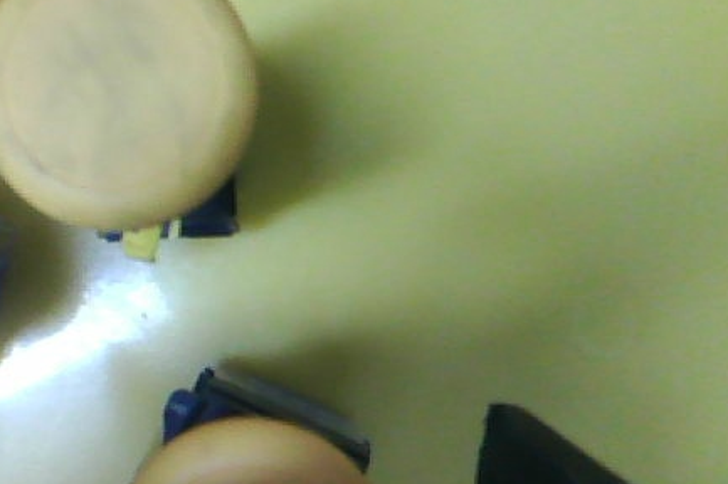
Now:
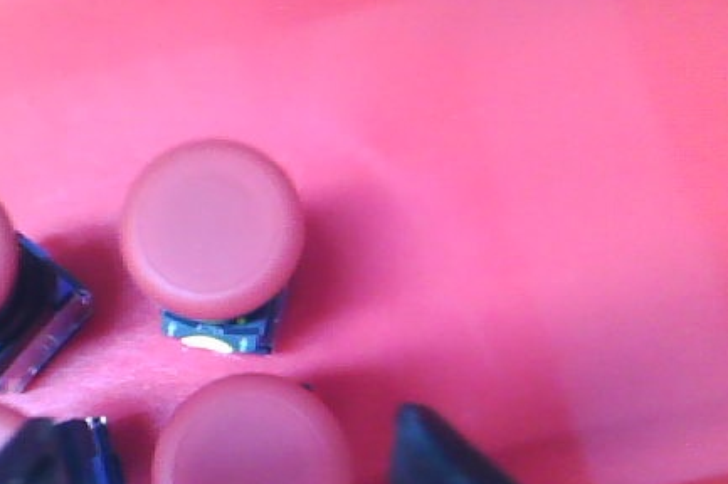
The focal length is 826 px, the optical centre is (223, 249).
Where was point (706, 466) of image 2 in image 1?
out of view
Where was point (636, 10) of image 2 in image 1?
out of view
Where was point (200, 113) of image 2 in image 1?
out of view
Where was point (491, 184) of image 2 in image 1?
out of view
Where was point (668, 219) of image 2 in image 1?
out of view
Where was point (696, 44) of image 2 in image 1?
out of view
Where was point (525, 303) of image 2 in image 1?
out of view
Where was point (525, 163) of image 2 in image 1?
out of view
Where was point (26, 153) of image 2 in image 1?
out of view
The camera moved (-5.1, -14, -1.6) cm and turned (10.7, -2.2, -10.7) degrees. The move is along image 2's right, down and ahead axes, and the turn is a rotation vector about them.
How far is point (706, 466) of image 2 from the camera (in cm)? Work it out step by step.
Same point in image 1: out of view, so can't triangulate
Depth by eye ≈ 22.3 cm
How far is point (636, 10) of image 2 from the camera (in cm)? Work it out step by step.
Same point in image 1: out of view, so can't triangulate
Depth by eye ≈ 25.6 cm
